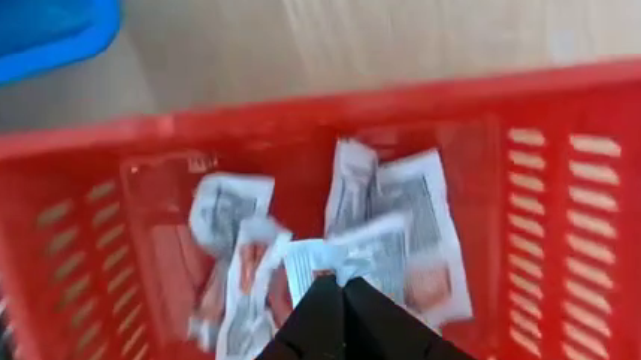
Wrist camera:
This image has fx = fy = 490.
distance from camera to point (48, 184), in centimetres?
approx. 11.2 centimetres
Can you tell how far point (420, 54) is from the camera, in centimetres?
approx. 15.5 centimetres
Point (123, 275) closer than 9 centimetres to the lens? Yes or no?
no
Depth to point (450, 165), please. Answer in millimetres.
approx. 160 millimetres
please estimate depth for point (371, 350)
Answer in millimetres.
approx. 75 millimetres
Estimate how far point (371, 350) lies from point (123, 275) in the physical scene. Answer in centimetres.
approx. 9.8 centimetres
